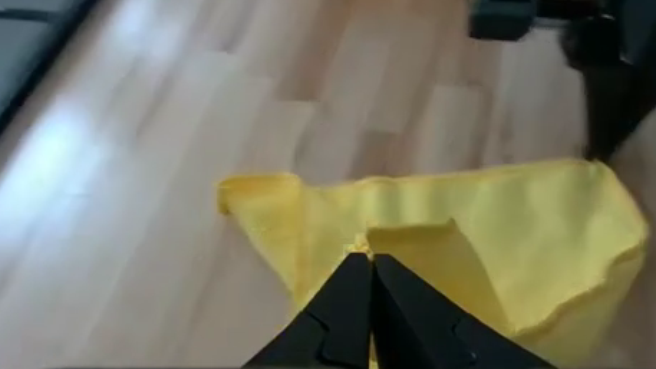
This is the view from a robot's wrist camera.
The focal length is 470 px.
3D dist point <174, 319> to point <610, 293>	26cm
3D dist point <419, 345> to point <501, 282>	22cm
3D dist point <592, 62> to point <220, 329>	27cm
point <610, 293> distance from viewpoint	25cm
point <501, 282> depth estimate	27cm
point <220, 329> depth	29cm
